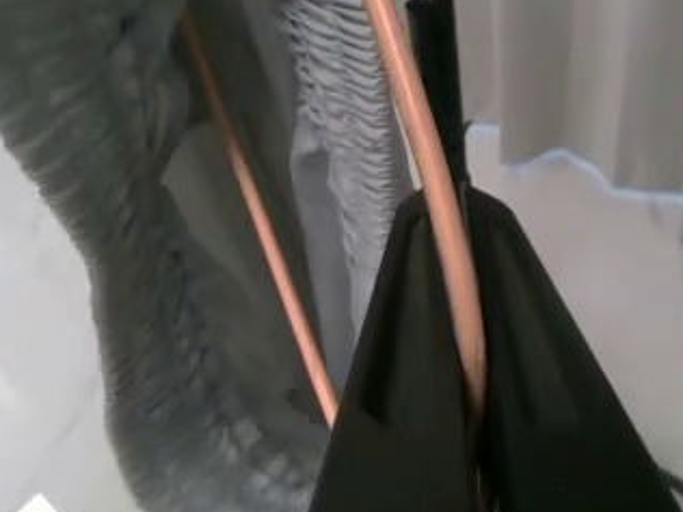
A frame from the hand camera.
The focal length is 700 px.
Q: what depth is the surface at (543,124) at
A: Its depth is about 144.4 centimeters.
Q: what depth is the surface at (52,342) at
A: Its depth is about 144.8 centimeters.
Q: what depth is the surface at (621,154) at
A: Its depth is about 133.2 centimeters.
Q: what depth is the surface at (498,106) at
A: Its depth is about 151.7 centimeters.
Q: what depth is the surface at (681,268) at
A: Its depth is about 125.3 centimeters.
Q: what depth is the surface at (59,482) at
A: Its depth is about 124.3 centimeters.
